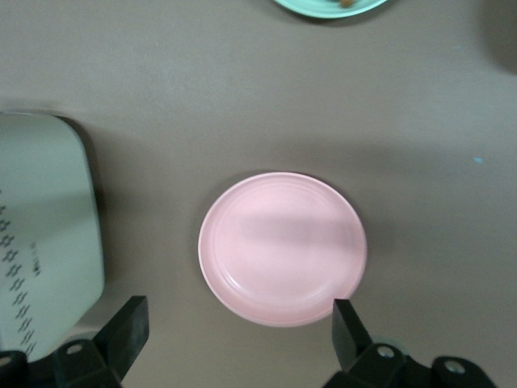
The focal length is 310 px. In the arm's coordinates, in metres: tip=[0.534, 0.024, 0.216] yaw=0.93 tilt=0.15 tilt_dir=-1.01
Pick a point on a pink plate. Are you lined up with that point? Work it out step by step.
Pink plate: pixel (283, 246)
Where the gripper would land: (261, 208)
Error right in the picture ≈ 0.026 m
Error up in the picture ≈ -0.050 m
Picture right, in the arm's axes = (cos(yaw), sin(yaw)) = (cos(0.93), sin(0.93)) = (0.598, 0.802)
Picture up, in the arm's axes = (-sin(yaw), cos(yaw)) = (-0.802, 0.598)
Move = error right × picture right + error up × picture up = 0.026 × (0.598, 0.802) + (-0.050) × (-0.802, 0.598) = (0.056, -0.009) m
New position = tip + move = (0.534, 0.024) + (0.056, -0.009) = (0.590, 0.015) m
Distance to move = √(0.056² + (-0.009)²) = 0.057 m
Lined up (within 0.02 m)? 0.057 ≥ 0.02, so no
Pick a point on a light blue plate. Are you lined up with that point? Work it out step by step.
Light blue plate: pixel (327, 12)
Where the gripper would land: (261, 208)
Error right in the picture ≈ 0.073 m
Error up in the picture ≈ 0.209 m
Picture right, in the arm's axes = (cos(yaw), sin(yaw)) = (cos(0.93), sin(0.93)) = (0.598, 0.802)
Picture up, in the arm's axes = (-sin(yaw), cos(yaw)) = (-0.802, 0.598)
Move = error right × picture right + error up × picture up = 0.073 × (0.598, 0.802) + 0.209 × (-0.802, 0.598) = (-0.124, 0.184) m
New position = tip + move = (0.534, 0.024) + (-0.124, 0.184) = (0.410, 0.208) m
Distance to move = √((-0.124)² + 0.184²) = 0.222 m
Lined up (within 0.02 m)? 0.222 ≥ 0.02, so no
